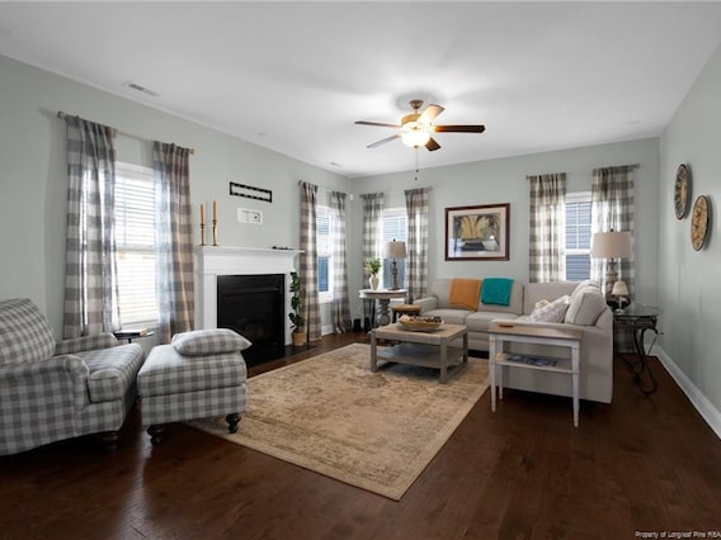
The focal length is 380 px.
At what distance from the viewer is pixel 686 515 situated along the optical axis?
174cm

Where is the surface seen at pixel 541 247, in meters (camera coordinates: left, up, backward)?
(-2.56, 0.31, -5.29)

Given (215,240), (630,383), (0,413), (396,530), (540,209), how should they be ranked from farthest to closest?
(540,209) > (215,240) > (630,383) > (0,413) > (396,530)

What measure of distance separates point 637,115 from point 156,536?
17.5ft

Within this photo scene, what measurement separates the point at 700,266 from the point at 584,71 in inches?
73.1

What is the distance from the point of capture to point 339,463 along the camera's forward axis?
2.24 metres

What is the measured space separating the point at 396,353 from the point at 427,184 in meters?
3.24

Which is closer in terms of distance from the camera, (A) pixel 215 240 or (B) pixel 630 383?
(B) pixel 630 383

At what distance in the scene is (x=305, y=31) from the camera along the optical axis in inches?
101

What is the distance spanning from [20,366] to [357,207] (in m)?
5.37

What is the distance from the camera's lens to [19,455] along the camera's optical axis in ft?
7.78

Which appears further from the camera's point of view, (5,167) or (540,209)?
(540,209)

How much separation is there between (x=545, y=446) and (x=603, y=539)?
0.83m

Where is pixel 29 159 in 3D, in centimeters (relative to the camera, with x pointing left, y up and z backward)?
(263, 88, -304)

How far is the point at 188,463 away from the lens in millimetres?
2275

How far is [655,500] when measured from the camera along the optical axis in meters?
1.85

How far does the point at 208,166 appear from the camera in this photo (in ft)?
14.5

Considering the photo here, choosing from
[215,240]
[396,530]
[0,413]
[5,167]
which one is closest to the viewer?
[396,530]

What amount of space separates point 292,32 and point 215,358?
2327mm

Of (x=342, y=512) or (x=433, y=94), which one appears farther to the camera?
(x=433, y=94)

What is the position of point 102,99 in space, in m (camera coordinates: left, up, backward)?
(2.35, 1.56, -3.48)

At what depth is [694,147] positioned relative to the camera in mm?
3188

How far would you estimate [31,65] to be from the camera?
3.04m
